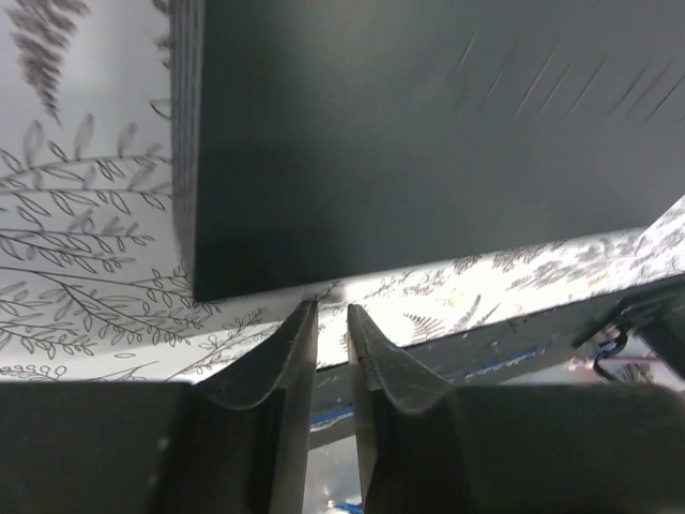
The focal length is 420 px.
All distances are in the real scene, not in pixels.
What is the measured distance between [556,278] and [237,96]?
223mm

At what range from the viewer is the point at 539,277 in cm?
21.6

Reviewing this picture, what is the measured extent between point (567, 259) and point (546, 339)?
0.464 ft

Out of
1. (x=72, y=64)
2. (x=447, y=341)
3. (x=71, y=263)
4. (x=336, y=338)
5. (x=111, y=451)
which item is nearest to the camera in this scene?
(x=111, y=451)

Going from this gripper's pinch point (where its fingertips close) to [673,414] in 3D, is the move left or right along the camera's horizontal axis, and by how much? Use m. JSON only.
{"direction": "right", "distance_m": 0.027}

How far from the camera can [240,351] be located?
15.3cm

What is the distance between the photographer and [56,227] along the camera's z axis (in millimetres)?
85

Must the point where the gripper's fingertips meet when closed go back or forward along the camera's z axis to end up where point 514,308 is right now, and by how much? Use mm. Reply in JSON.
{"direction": "forward", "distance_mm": 88}

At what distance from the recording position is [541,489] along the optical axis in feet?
0.094

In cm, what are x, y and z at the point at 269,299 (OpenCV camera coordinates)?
(-2.1, 1.2, 13.5)

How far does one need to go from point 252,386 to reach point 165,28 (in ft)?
0.202

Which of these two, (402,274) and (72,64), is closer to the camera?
(72,64)

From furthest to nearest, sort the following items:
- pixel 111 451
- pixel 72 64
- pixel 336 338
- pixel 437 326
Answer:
pixel 437 326 > pixel 336 338 > pixel 72 64 > pixel 111 451

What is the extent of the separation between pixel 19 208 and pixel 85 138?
2.0 centimetres

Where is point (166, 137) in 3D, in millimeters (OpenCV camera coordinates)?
(-32, -24, 80)

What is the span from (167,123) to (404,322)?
0.461ft

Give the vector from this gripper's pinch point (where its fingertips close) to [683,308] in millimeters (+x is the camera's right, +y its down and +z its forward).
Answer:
(313, 25, 220)

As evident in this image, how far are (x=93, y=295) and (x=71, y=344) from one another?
0.022 meters

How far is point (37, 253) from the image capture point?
88mm

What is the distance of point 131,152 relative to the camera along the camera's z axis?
0.079 meters

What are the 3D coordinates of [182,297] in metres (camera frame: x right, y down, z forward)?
(-0.042, 0.010, 0.117)

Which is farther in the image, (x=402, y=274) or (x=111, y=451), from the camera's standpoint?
(x=402, y=274)

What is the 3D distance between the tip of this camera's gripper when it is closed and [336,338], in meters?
0.030

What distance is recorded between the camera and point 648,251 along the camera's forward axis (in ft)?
0.840

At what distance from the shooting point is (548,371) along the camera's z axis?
42.2 cm

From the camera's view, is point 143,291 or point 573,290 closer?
point 143,291

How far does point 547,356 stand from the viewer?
1.230 ft
